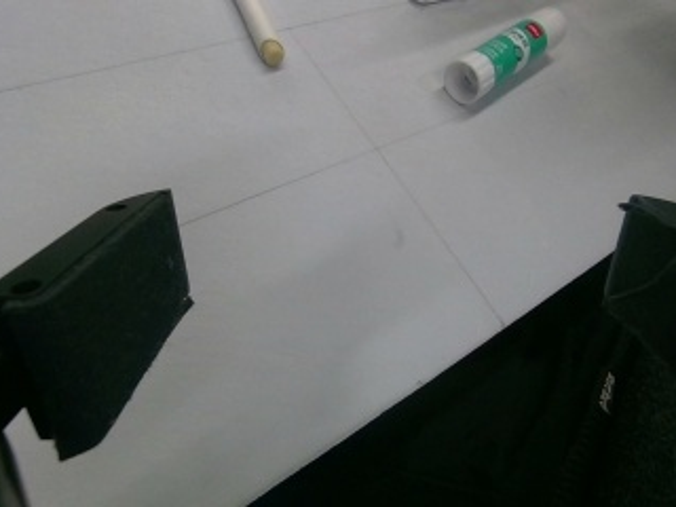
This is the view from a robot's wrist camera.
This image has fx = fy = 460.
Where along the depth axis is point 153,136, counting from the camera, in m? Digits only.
0.212
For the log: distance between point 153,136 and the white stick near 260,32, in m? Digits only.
0.081
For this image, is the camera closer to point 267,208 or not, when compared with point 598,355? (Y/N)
Y.
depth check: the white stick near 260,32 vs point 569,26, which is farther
point 569,26
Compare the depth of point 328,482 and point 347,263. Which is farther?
point 347,263
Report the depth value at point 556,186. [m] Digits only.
0.248
